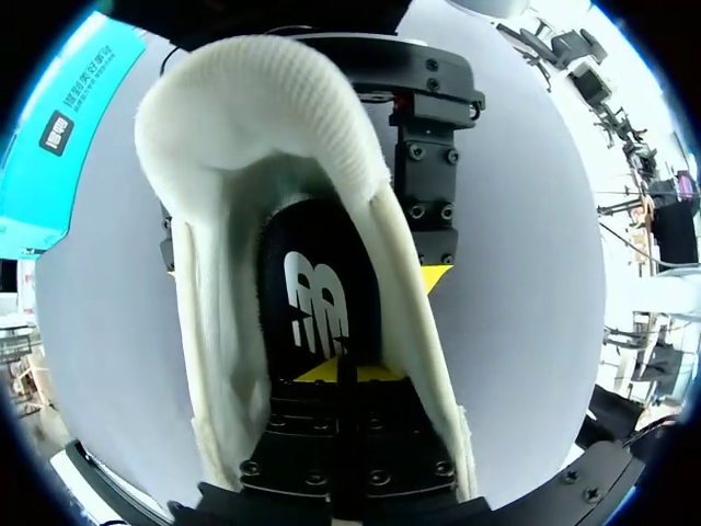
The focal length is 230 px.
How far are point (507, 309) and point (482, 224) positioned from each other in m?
0.068

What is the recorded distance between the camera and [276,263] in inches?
3.96

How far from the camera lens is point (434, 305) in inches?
5.51

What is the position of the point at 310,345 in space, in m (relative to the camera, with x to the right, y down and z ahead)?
(-0.018, 0.037, 0.105)

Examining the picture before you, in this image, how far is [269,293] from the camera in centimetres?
10.3

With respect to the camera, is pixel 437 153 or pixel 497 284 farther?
pixel 497 284

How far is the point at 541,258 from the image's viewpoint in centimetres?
14.8

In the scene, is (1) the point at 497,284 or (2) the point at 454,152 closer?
(2) the point at 454,152

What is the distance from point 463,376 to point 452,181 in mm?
136

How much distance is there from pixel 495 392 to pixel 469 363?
4.7 centimetres

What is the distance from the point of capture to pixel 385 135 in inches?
5.70

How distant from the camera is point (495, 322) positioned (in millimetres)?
142

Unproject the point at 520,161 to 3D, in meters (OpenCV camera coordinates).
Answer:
(0.159, -0.099, 0.152)

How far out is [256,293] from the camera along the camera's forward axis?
0.102m

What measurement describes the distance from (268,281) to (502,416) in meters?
0.217

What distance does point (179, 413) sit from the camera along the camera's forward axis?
0.408 ft

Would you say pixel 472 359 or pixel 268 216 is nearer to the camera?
pixel 268 216

